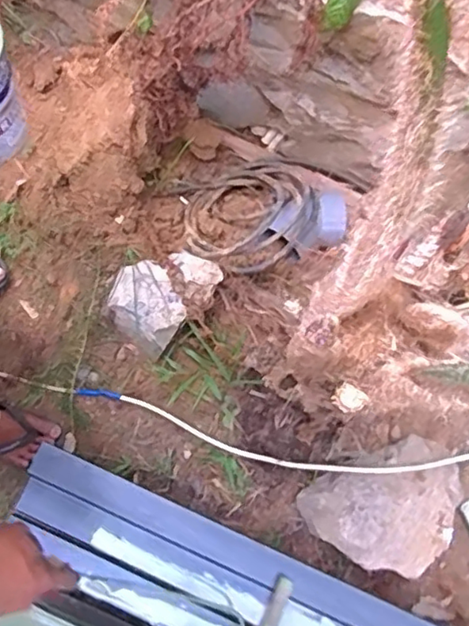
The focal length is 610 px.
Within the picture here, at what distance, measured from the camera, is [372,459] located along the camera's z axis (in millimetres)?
1256

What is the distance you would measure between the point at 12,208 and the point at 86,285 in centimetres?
24.0

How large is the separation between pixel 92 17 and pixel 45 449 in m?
0.92

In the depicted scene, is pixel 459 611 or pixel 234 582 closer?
pixel 234 582

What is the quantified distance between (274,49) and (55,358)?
0.76 metres

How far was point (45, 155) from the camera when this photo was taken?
1.31m

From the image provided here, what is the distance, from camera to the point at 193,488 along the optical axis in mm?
1265

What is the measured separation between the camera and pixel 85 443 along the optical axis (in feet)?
4.15

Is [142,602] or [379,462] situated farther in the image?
[379,462]

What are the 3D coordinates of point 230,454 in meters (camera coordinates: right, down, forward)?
(-0.016, 0.282, 1.240)

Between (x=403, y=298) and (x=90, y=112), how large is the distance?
811 millimetres

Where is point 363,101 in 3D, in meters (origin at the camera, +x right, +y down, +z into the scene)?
(0.238, -0.406, 1.227)

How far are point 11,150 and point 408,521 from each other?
38.89 inches

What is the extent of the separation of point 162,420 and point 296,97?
71.7 cm

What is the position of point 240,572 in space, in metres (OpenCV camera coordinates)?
(0.003, 0.416, 1.000)

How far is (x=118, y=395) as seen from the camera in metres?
1.29

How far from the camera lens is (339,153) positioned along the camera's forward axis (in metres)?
1.38

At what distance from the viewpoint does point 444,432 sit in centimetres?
136.9

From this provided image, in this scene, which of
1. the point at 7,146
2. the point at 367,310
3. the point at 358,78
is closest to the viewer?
the point at 367,310

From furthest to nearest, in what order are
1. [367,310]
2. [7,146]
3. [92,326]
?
[92,326] > [7,146] > [367,310]

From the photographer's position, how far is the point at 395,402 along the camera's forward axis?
0.68 m

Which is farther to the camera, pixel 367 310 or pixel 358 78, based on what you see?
pixel 358 78

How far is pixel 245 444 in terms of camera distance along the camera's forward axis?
1.23m
